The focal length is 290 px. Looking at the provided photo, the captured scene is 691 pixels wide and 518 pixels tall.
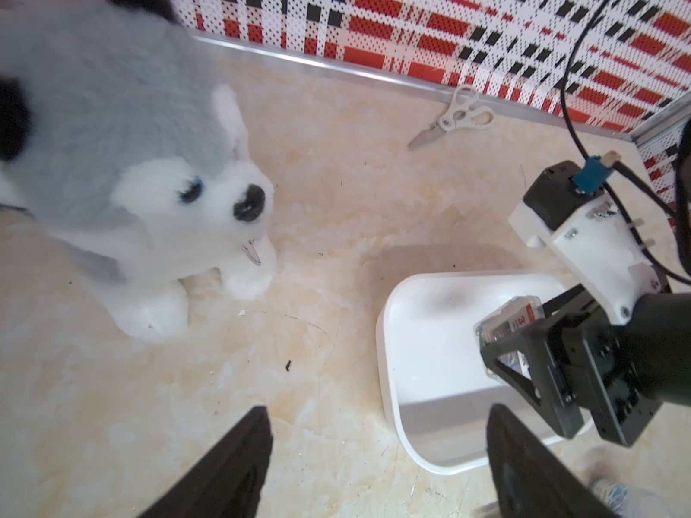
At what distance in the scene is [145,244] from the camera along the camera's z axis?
15.3 cm

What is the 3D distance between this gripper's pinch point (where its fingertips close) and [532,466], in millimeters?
45

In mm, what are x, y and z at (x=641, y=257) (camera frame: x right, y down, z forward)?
(186, -1, 163)

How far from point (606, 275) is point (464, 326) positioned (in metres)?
0.198

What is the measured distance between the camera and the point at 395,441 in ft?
0.969

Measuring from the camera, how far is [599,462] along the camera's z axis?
13.11 inches

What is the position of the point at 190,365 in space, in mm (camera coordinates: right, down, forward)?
(-138, 90, 282)

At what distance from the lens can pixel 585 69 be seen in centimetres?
49.0

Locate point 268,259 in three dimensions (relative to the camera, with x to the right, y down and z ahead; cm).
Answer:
(-7.1, 0.0, 28.8)

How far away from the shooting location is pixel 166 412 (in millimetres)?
268

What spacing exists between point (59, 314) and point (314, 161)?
276 mm

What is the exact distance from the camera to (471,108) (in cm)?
47.3

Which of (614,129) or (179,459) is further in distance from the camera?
(614,129)

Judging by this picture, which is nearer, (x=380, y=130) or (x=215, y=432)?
(x=215, y=432)

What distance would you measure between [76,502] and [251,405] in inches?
5.02

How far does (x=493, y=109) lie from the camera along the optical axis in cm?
49.6

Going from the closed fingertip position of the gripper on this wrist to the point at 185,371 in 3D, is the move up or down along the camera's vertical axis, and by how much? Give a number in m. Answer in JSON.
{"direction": "down", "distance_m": 0.045}

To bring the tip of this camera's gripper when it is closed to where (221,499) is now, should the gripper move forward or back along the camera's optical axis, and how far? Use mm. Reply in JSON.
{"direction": "back", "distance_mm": 22}

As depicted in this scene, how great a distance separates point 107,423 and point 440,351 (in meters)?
0.310

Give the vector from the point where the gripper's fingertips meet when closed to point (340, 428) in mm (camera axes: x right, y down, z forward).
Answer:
(-14, 106, 194)

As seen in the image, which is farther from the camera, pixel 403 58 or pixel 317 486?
pixel 403 58

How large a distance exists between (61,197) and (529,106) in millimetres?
692

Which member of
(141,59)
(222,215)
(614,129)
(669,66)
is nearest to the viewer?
(141,59)

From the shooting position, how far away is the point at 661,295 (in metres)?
0.149

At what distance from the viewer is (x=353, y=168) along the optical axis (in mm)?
386

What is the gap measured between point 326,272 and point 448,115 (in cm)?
31.8

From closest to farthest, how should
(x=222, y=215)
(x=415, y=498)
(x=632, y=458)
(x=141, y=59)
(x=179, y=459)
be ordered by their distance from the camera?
(x=141, y=59), (x=222, y=215), (x=179, y=459), (x=415, y=498), (x=632, y=458)
